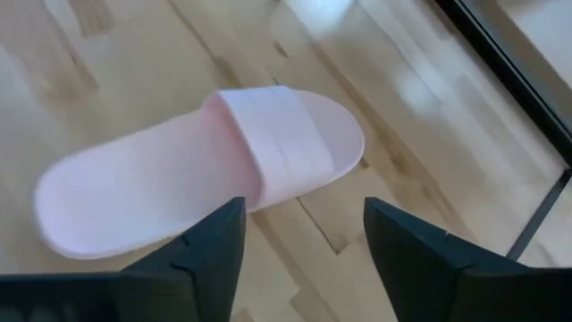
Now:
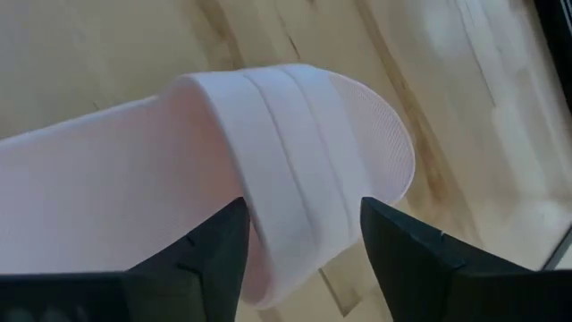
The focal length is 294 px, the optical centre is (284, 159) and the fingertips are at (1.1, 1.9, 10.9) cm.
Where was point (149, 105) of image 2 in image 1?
[194, 116]
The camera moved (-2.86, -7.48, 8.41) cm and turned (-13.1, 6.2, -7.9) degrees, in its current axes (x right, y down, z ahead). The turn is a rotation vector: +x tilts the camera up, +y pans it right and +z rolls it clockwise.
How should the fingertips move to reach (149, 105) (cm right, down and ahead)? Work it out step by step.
Same point in image 1: (194, 116)
Lens distortion: small
Without the rotation = (194, 116) rotated by (13.1, -6.2, 7.9) degrees = (163, 24)
Parallax in y = 24 − 105 = -81 px
Pixels from centre = 24 − 159 = -135 px
Depth = (focal length × move down − pixels from centre × move ahead) / parallax = (294 × (-7.48) − (-135) × 8.41) / (-81) = (-2199.12 − (-1135.35)) / (-81) = -1063.77 / (-81) = 13.1 cm
Right of the camera = (x − centre x) × depth / focal length = (149 − 284) × 13.1 / 294 = -6.0 cm
Down from the camera = (y − centre y) × depth / focal length = (105 − 159) × 13.1 / 294 = -2.4 cm
From the fingertips = (right, down, depth) − fingertips = (-6.0, -2.4, 13.1) − (1.1, 1.9, 10.9) = (-7.1, -4.3, 2.2) cm
Between the fingers? no
